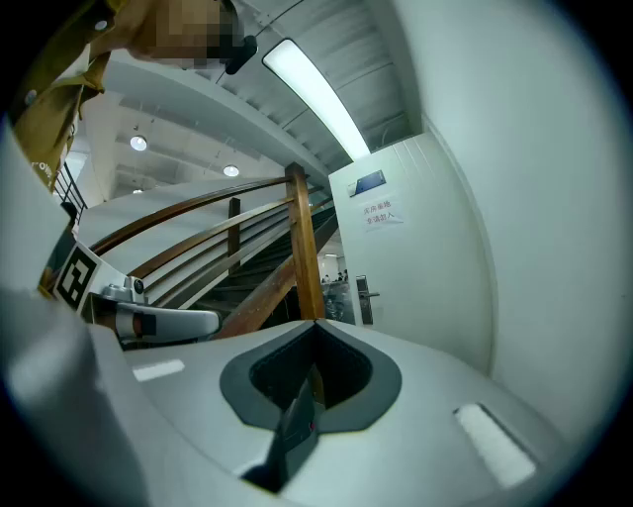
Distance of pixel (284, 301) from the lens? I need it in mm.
1586 millimeters, roughly.

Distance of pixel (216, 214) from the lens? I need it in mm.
2011 millimeters, roughly.

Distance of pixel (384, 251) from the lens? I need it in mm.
914 millimeters, roughly.

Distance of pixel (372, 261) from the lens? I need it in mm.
955 millimeters, roughly.

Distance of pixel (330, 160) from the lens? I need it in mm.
1713 millimeters, roughly.

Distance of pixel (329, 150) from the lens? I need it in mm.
1527 millimeters, roughly.

